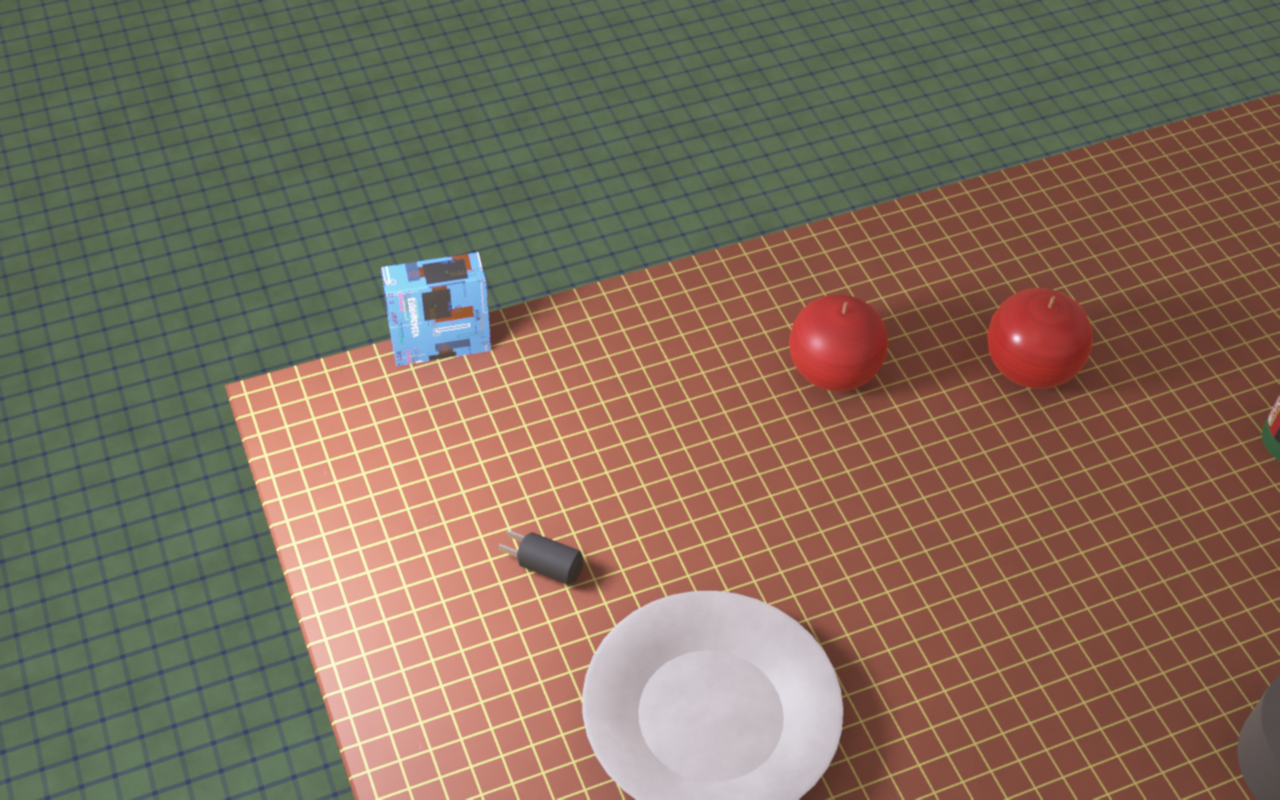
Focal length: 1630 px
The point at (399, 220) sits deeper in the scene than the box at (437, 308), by 135 centimetres.
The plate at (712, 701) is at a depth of 107 centimetres.
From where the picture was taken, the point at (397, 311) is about 120 centimetres away.
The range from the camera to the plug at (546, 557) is 111 centimetres.
